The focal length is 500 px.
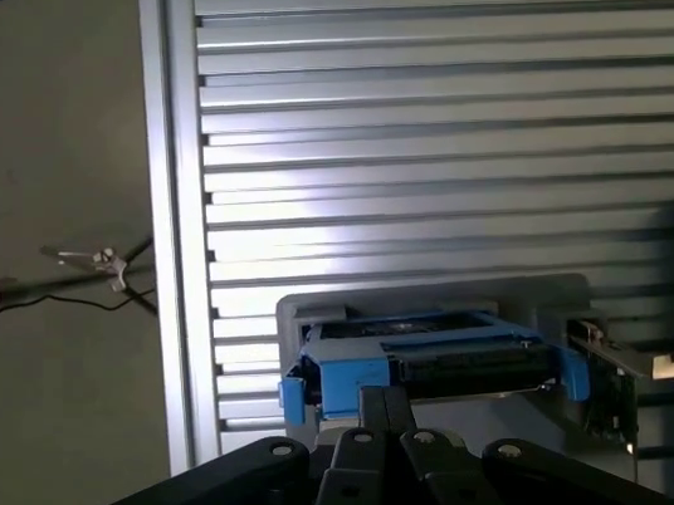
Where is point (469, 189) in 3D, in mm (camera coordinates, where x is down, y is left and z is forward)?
(-44, -93, 345)

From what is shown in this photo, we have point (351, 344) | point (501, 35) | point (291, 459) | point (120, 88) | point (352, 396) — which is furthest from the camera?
point (120, 88)

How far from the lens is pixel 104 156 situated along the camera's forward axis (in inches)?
47.21

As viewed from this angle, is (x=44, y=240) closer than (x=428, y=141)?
No

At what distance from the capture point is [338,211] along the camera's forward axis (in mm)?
344

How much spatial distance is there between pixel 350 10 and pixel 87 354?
44.89 inches

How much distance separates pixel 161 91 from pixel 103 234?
3.175ft

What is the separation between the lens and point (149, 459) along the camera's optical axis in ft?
3.945

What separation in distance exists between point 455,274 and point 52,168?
1.177 m

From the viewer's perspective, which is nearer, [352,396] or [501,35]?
[352,396]

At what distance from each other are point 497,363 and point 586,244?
196 millimetres

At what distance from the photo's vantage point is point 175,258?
0.345 meters

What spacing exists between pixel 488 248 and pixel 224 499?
0.950ft

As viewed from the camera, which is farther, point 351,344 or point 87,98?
point 87,98

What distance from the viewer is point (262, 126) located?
13.55 inches

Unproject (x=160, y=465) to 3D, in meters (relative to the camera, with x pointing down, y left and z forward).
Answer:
(0.523, 0.433, 1.201)

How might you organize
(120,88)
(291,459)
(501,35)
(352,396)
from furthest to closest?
(120,88), (501,35), (352,396), (291,459)

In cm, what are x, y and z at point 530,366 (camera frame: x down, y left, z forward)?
(4.5, -7.6, 19.2)

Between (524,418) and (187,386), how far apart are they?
0.241m

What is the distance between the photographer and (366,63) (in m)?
0.343

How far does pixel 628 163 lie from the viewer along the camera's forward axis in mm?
344

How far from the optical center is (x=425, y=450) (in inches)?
4.06

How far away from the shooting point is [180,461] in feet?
1.140
